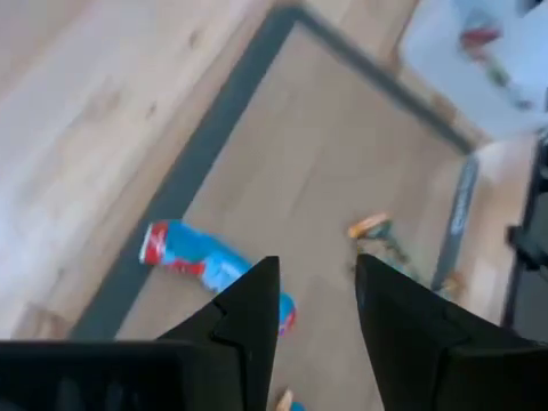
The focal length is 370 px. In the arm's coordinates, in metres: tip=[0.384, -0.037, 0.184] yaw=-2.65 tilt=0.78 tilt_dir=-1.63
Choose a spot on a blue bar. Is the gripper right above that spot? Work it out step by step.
Blue bar: at (204, 257)
Going straight down, the gripper lands at: (183, 301)
Offset right in the picture ~ 0.008 m
Offset up in the picture ~ 0.029 m
Picture right, in the arm's axes = (cos(yaw), sin(yaw)) = (cos(-2.65), sin(-2.65)) = (-0.882, -0.472)
Picture up, in the arm's axes = (-sin(yaw), cos(yaw)) = (0.472, -0.882)
Move = offset right * picture right + offset up * picture up = 0.008 * (-0.882, -0.472) + 0.029 * (0.472, -0.882) = (0.007, -0.029) m
Target = tip + move = (0.384, -0.037) + (0.007, -0.029) = (0.391, -0.066) m
Length of the move = sqrt(0.007**2 + (-0.029)**2) = 0.030 m
Lined up (within 0.02 m)? 0.030 >= 0.02, so no
